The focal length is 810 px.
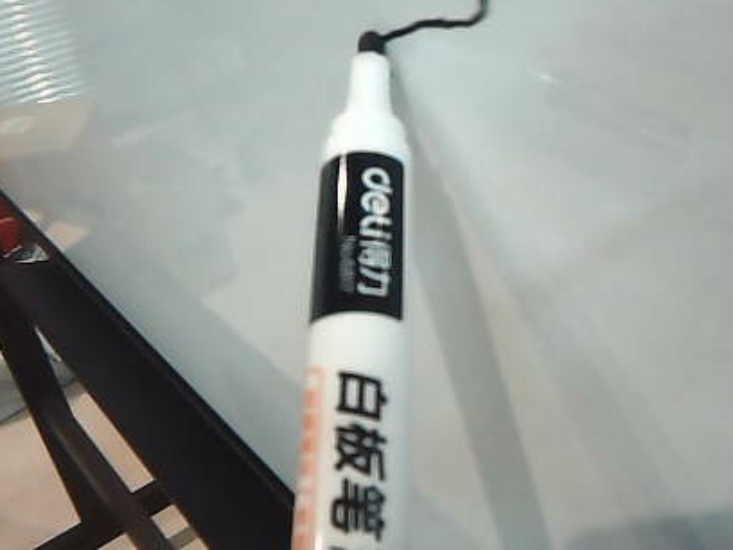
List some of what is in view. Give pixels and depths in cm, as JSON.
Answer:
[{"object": "pen", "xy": [353, 347], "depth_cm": 10.3}]

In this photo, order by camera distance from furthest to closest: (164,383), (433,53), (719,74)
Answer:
(164,383), (433,53), (719,74)

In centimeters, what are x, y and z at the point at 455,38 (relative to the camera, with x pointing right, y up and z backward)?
(1.5, 3.9, -13.7)

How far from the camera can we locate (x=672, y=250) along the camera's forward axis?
0.380 ft

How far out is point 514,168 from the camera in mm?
137

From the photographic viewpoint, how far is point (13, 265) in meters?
0.539

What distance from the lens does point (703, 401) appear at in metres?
0.123

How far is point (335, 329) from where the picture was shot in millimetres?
105

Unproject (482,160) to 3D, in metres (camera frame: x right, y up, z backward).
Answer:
(0.020, 0.020, -0.143)

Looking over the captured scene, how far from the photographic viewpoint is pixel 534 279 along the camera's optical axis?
14.4cm

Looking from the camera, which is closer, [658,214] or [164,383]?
[658,214]

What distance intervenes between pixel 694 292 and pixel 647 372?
0.79 inches

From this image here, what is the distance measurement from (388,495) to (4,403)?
1.451 meters

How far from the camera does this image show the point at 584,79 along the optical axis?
4.59 inches

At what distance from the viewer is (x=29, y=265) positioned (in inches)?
21.01

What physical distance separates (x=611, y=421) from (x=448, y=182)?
53mm

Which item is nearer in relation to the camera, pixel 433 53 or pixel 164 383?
pixel 433 53
